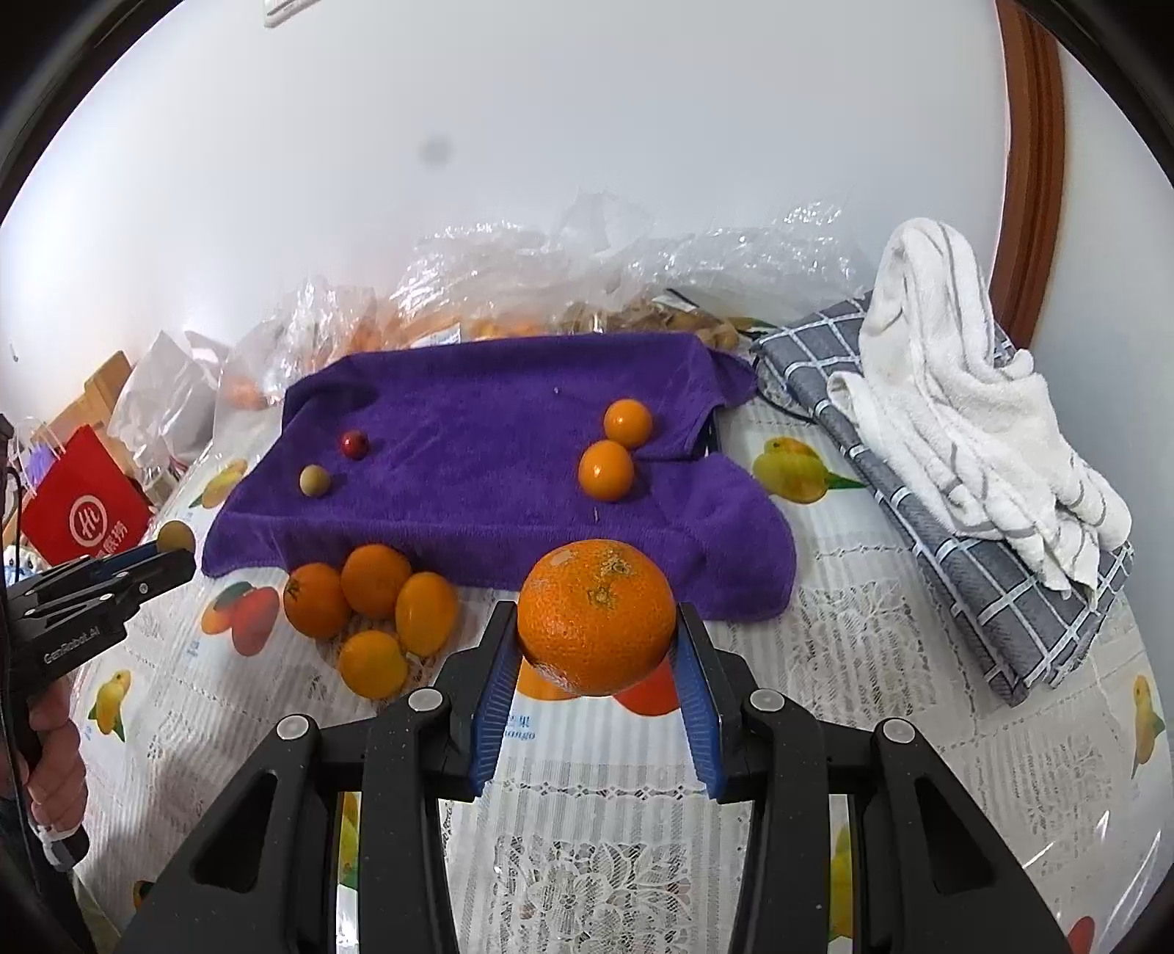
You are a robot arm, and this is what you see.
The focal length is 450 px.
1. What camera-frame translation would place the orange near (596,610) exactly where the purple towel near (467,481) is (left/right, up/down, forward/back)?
left 8.5 centimeters, up 3.7 centimeters and forward 18.6 centimeters
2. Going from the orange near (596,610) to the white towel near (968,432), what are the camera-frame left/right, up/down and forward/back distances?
right 21.2 centimeters, up 6.4 centimeters and forward 9.1 centimeters
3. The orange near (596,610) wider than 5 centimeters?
no
